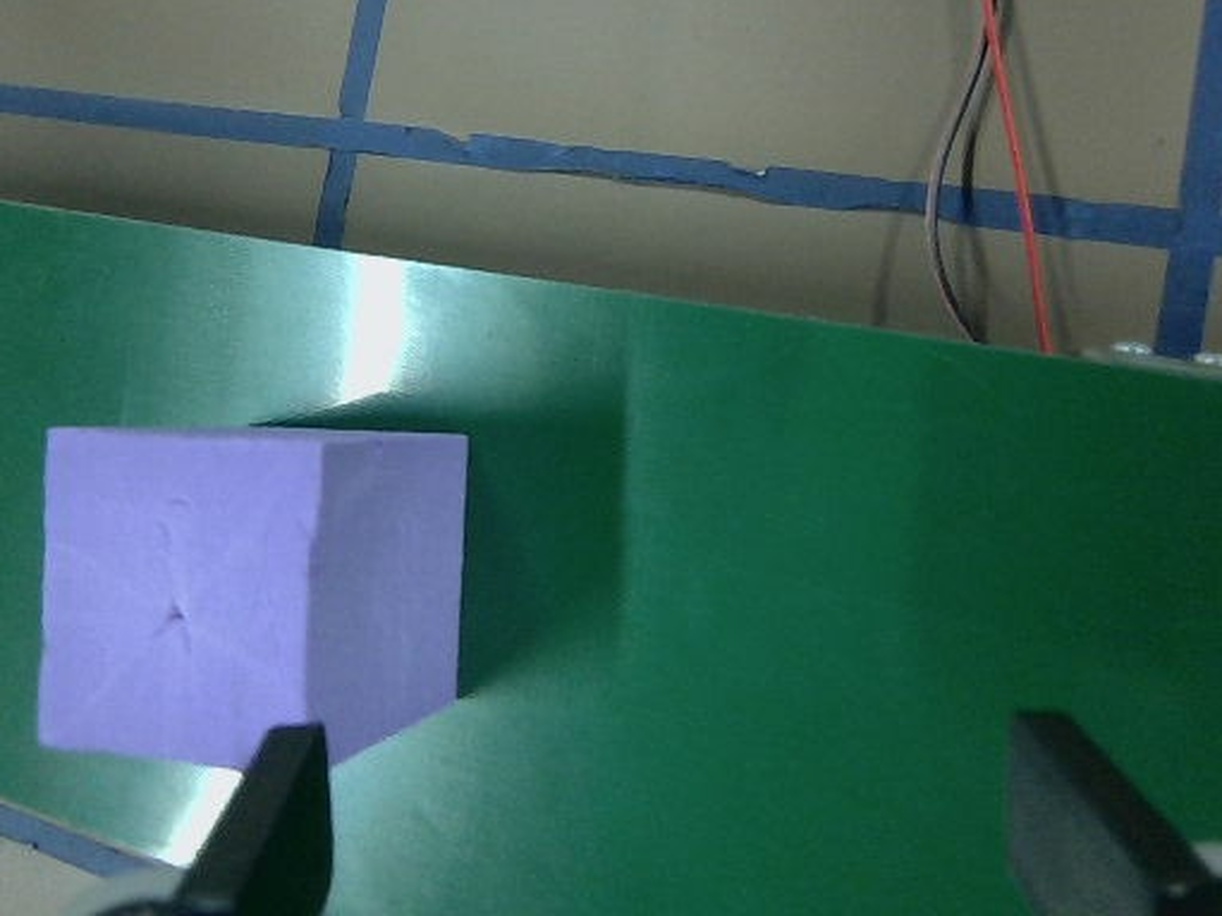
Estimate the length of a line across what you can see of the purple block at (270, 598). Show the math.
True size ≈ 8.3 cm
Edges: (42, 592), (461, 604)
Size in pixels = √((461 - 42)² + (604 - 592)²) = 419 px
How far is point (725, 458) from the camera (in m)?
0.229
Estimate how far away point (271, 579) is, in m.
0.197
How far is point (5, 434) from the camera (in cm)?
28.1
